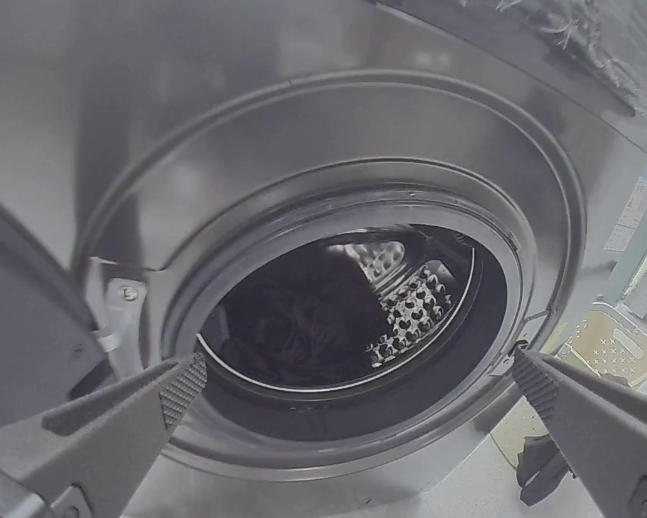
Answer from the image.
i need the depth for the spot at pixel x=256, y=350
18.5 inches.

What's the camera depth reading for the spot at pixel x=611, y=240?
10.4 inches.

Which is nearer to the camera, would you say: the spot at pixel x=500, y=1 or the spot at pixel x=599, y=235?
The spot at pixel x=500, y=1.

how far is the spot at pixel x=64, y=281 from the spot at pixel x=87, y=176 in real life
2.1 inches.

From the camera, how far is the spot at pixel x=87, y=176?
5.6 inches.

